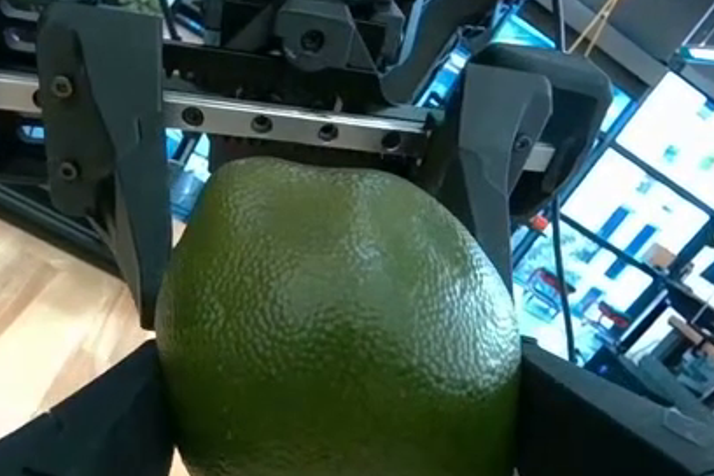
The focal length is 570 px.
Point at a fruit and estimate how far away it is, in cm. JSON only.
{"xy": [340, 340], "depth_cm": 8.0}
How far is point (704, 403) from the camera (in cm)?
318.8
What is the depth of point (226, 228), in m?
0.09
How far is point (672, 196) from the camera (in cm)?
431.4
